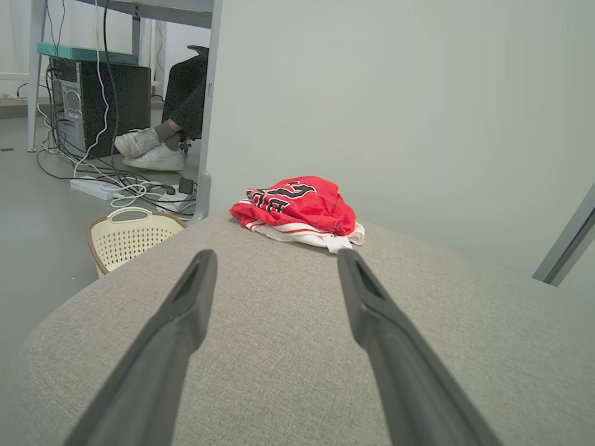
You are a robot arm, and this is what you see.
Let me know the depth of the grey partition panel at x=383, y=92.
72.9 cm

Is point x=120, y=100 further away from the camera than the power strip at x=95, y=188? True or false?
true

Any idea how far the grey partition panel at x=383, y=92 is from the power strip at x=95, y=188?
111.2 cm

Which one is more distant from the lens: the computer tower at x=99, y=104 or point x=33, y=357?
the computer tower at x=99, y=104

point x=142, y=119 or point x=21, y=248 nearer to camera
point x=21, y=248

Judging from the image, how far is the computer tower at x=99, y=104 from point x=21, y=409?
148.4 cm

